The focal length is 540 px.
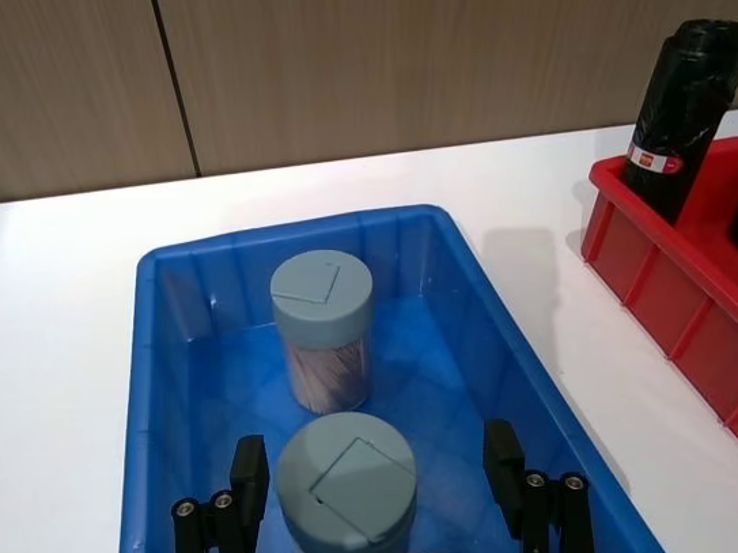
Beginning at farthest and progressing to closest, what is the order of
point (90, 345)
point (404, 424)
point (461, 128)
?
point (461, 128), point (90, 345), point (404, 424)

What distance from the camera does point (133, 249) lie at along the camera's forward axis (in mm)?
419

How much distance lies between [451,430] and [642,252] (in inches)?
6.61

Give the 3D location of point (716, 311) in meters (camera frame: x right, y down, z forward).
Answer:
(0.188, 0.019, 0.293)

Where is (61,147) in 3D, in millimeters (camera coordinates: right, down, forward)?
(-261, -110, 444)

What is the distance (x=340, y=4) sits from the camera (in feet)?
1.379

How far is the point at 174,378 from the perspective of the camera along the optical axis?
28.7 centimetres

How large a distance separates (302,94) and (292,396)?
273 millimetres

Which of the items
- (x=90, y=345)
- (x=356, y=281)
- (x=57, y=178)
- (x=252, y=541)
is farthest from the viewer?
(x=57, y=178)

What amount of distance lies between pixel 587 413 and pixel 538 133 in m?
0.331

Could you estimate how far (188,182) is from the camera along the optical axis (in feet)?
1.605

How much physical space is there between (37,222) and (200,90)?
179 mm

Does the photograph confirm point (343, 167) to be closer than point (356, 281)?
No

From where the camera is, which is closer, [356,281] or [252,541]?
[252,541]

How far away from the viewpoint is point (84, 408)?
12.34 inches

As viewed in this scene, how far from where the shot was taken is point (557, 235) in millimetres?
431

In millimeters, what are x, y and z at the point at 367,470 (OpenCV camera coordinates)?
(-1, 67, 186)

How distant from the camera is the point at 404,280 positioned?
0.361 metres

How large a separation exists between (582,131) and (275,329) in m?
0.396

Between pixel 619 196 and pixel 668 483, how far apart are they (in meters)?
0.170

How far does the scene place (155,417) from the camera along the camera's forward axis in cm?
23.3

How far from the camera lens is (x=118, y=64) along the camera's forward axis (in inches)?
16.19

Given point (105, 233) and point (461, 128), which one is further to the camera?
point (461, 128)
